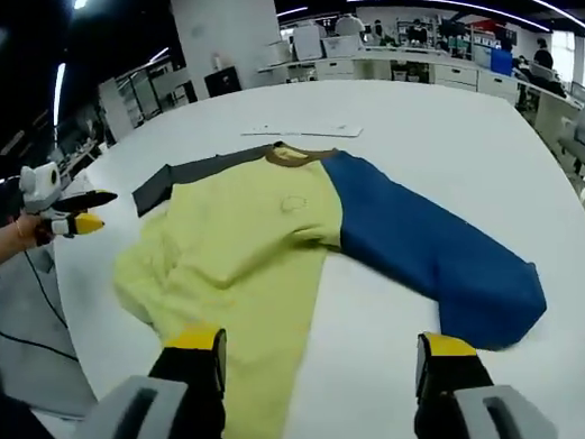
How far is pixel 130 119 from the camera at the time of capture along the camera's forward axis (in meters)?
4.653

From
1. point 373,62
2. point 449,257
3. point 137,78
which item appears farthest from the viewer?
point 137,78

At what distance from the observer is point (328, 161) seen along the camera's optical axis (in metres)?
0.338

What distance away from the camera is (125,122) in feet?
15.003

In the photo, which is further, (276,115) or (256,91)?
(256,91)

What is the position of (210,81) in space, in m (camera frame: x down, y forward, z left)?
(-1.685, 2.437, 1.046)

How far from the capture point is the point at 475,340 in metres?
0.125

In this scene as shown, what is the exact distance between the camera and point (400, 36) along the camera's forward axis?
337.4 cm

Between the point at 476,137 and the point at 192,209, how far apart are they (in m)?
0.510

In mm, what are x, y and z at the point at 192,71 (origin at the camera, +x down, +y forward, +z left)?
(-2067, 2649, 1458)

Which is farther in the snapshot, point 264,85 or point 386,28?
point 386,28

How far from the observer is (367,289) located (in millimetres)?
191

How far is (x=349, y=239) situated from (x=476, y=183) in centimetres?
20.4

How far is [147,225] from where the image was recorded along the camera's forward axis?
34.7cm

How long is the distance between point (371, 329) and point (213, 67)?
322.9cm

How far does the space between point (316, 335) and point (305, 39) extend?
101.23 inches

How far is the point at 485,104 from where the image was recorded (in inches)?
18.05

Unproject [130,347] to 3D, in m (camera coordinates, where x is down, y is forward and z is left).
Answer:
(0.141, 0.193, 0.187)

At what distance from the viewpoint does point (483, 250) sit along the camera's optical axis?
0.172m

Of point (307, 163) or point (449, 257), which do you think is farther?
point (307, 163)

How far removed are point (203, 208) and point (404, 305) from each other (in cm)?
28.6

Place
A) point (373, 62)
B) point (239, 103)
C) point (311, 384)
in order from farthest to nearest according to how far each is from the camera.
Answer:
point (373, 62) > point (239, 103) > point (311, 384)

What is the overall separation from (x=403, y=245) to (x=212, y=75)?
3.007 meters
